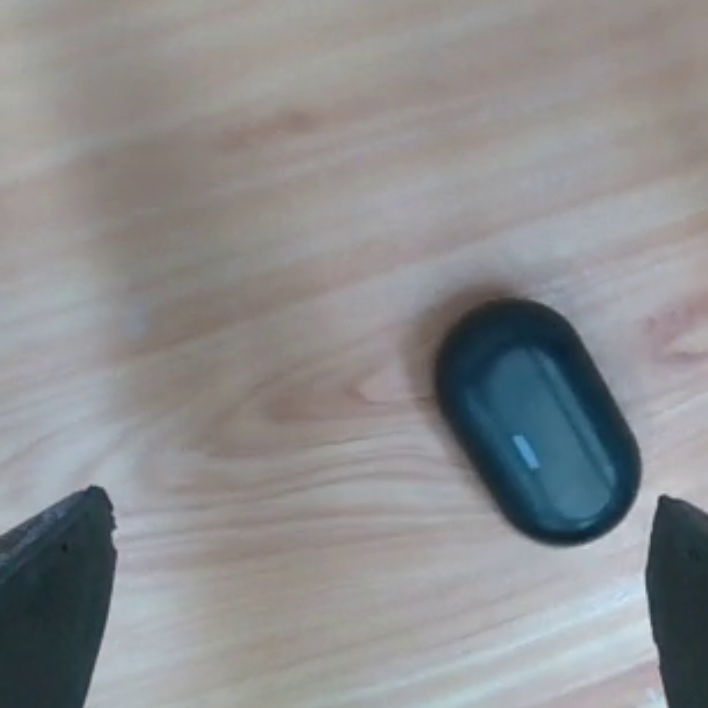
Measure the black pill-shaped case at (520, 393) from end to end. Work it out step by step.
True span ≈ 6.5 cm
Opposite edges: (473, 312), (602, 533)
Apparent span = √((602 - 473)² + (533 - 312)²) = 256 px
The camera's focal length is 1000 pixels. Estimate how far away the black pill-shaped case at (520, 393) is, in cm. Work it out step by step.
Distance from the camera = focal length × true span / apparent span = 1000 × 6.5 / 256 = 25.4 cm
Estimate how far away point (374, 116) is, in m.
0.244
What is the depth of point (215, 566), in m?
0.260
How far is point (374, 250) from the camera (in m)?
0.250
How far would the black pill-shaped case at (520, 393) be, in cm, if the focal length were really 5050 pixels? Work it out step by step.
Distance from the camera = focal length × true span / apparent span = 5050 × 6.5 / 256 = 128.2 cm
